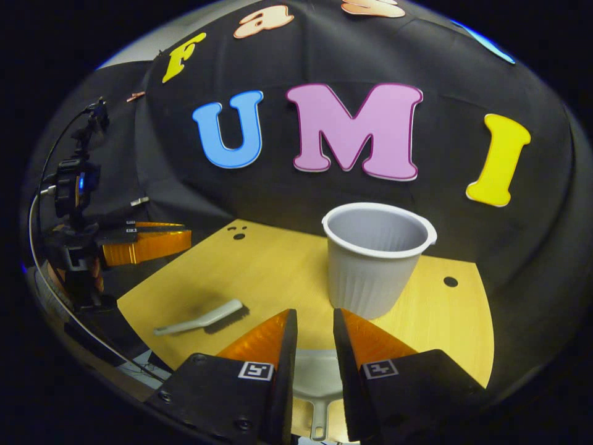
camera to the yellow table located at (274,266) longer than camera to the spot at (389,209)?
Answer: yes
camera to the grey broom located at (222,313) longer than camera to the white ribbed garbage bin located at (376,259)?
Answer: yes
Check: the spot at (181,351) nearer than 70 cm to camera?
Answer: yes
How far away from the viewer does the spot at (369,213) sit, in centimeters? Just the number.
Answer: 44.9
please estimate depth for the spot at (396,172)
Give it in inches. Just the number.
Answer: 17.9
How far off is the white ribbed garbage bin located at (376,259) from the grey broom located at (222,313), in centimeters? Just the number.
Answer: 34.9
